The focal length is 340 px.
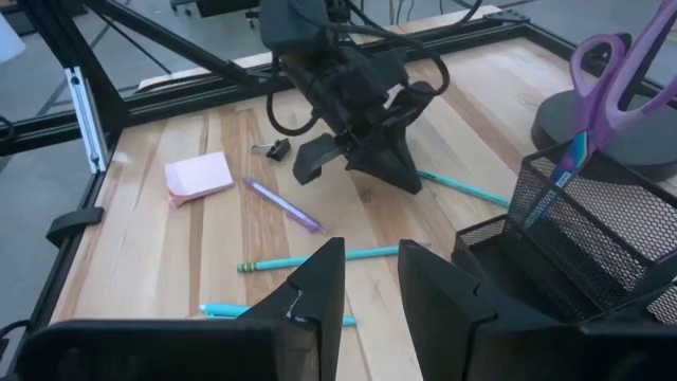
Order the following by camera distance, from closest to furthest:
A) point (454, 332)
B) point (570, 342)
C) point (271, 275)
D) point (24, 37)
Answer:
1. point (570, 342)
2. point (454, 332)
3. point (271, 275)
4. point (24, 37)

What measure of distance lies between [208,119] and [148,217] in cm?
20.6

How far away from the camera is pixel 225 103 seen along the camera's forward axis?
1.875 feet

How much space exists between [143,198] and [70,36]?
247 millimetres

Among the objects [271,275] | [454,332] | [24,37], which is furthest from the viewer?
[24,37]

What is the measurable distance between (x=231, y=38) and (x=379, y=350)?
3145 millimetres

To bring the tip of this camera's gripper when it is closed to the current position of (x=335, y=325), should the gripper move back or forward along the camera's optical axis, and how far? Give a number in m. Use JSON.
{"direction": "back", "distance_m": 0.028}

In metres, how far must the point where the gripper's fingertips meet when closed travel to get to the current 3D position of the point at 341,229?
0.247

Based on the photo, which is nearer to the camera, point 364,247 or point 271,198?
point 364,247

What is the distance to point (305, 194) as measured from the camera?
397 millimetres

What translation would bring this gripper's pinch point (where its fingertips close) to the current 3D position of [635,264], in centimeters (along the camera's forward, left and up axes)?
(9.1, -16.4, -2.4)

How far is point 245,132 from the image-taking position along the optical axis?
50.4 cm

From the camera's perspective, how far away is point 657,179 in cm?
34.5

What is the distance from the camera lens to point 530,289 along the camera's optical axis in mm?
281

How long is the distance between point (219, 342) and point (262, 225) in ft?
1.125

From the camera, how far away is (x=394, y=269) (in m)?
0.315

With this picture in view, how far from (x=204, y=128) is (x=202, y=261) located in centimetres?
25.6

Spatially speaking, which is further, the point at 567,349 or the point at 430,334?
the point at 430,334

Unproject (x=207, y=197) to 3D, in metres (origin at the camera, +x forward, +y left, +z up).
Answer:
(0.413, 0.159, -0.006)

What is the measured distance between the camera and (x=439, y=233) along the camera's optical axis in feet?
1.105

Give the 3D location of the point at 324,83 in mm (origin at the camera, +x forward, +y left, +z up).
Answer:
(336, 15, 108)

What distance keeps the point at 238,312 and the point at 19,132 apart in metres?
0.538

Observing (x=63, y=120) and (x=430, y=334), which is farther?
(x=63, y=120)

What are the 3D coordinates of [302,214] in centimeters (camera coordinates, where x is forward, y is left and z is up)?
(36.9, 4.0, -2.3)

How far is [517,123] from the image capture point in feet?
1.464

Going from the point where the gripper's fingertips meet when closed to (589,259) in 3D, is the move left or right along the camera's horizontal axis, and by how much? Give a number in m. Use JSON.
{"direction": "right", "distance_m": 0.158}

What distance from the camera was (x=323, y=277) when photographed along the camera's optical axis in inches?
3.01
